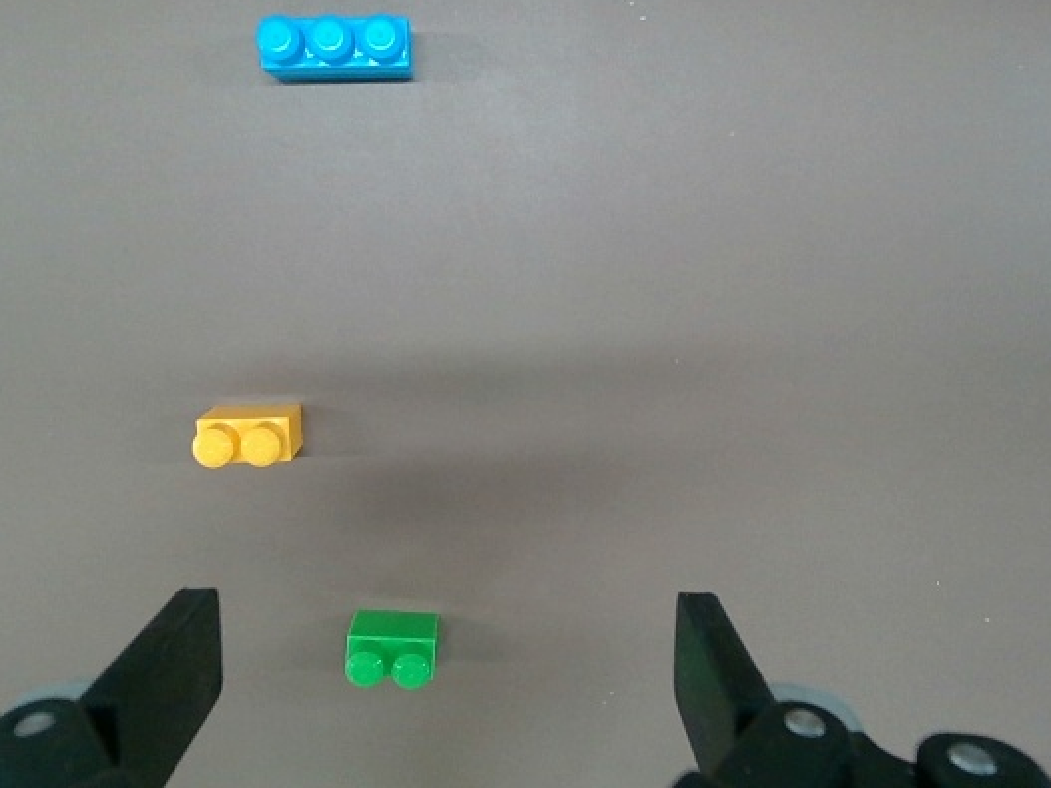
the green brick at <391, 647> width (real)	65 millimeters
the block at <248, 435> camera depth	506 millimeters
range the green brick at <391, 647> to the block at <248, 435>	186 millimeters
